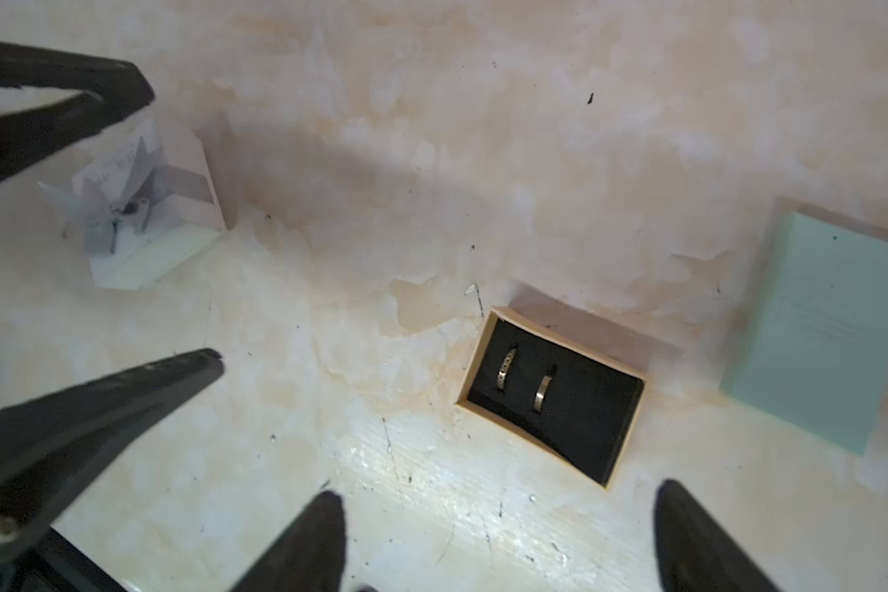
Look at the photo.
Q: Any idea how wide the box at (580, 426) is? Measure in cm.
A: Probably around 4.9 cm.
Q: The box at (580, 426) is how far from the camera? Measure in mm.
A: 197 mm, roughly.
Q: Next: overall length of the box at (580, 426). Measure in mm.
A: Roughly 79 mm at its longest.
